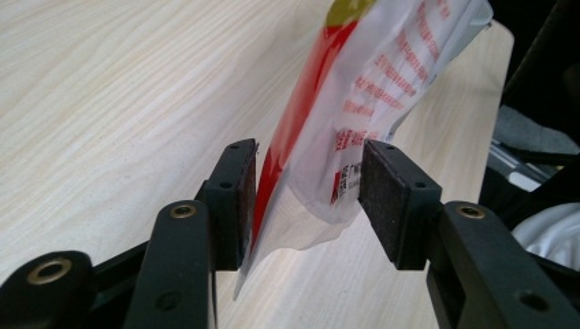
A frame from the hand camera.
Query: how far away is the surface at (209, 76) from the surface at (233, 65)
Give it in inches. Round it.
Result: About 1 in.
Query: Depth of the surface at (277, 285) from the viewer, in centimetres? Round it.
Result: It's roughly 20 cm from the lens.
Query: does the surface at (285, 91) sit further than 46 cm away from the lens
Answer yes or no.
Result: No.
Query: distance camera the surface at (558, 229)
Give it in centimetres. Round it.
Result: 31 cm or so.
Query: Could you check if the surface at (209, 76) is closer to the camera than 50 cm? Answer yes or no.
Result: Yes.
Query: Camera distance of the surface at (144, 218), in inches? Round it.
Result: Its depth is about 8 in.
